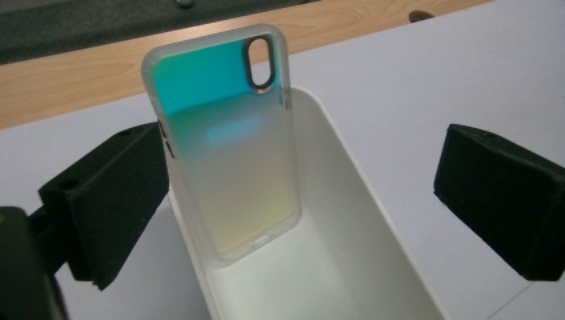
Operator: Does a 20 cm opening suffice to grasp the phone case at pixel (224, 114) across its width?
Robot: yes
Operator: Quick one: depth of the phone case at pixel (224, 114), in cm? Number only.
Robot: 16.4
